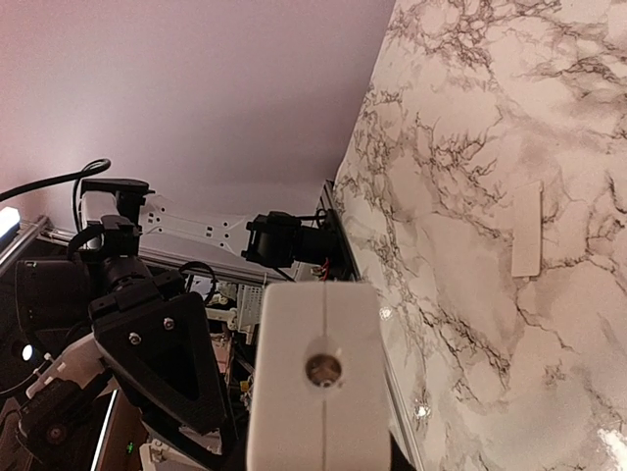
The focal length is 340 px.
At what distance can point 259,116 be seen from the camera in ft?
2.133

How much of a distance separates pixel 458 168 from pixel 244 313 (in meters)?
0.993

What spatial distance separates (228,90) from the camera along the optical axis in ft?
2.025

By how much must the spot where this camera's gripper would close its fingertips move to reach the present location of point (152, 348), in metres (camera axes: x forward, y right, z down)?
(0.062, -0.082, 0.009)

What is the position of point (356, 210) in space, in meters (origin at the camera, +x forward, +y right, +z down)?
(0.525, 0.079, -0.036)

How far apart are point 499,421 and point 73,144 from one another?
0.871m

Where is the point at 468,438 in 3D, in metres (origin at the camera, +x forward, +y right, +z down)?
(0.190, 0.116, 0.145)

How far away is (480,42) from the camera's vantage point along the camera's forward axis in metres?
0.258

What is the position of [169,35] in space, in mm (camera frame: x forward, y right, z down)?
(547, -265, -385)

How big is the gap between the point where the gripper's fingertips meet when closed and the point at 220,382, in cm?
7.7

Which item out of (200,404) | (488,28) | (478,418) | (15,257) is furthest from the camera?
(15,257)

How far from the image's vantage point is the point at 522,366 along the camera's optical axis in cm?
16.7

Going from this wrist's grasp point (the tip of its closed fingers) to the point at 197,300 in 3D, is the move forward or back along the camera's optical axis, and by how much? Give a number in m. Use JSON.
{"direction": "forward", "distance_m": 0.083}

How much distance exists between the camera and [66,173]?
67.0cm

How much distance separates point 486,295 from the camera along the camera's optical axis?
0.713 feet

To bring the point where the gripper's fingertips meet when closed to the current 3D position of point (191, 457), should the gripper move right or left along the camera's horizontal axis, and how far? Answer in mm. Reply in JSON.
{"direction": "left", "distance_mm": 69}

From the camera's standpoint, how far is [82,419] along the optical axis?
155 millimetres

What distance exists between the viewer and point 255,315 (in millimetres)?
1148

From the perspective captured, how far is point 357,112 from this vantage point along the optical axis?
0.655 meters

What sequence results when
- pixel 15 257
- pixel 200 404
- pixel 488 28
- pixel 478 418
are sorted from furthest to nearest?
pixel 15 257
pixel 488 28
pixel 478 418
pixel 200 404

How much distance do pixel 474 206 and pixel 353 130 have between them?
1.355 ft

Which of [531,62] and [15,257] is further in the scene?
[15,257]

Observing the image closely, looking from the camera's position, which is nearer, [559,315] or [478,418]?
[559,315]

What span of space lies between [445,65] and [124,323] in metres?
0.378

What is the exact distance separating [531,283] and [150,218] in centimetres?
51.8

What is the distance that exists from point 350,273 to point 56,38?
767 millimetres
